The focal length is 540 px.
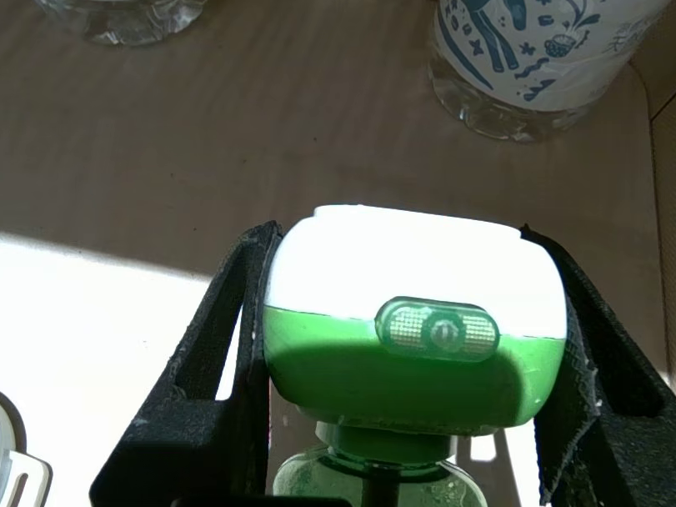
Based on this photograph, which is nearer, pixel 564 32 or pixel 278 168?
pixel 564 32

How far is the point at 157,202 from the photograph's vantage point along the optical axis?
0.18 m

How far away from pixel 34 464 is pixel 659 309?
7.70 inches

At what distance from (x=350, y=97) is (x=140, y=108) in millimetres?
77

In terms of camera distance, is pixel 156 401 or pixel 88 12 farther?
pixel 88 12

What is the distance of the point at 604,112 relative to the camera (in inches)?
8.48

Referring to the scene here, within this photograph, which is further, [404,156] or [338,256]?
[404,156]

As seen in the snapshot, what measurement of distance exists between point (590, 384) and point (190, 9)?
0.649 ft

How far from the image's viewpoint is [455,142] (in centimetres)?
20.3

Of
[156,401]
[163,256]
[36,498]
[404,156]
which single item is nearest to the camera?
[156,401]

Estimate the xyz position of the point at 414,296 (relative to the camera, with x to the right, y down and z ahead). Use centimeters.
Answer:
(1.1, 0.6, 7.5)

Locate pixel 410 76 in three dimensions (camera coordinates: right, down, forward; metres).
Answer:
(0.029, -0.071, 0.215)

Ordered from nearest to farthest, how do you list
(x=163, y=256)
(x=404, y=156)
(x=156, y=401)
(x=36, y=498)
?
(x=156, y=401), (x=36, y=498), (x=163, y=256), (x=404, y=156)

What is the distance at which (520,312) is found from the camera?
0.248ft

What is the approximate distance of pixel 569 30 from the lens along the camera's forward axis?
152 mm

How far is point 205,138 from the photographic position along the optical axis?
0.19m

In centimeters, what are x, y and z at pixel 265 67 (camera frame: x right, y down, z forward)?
(-2.8, -7.2, 21.0)

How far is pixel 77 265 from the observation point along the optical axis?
169 millimetres

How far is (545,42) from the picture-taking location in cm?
15.7

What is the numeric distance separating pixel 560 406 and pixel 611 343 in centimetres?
1.2

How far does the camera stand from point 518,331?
74 millimetres

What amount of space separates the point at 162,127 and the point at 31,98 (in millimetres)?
48
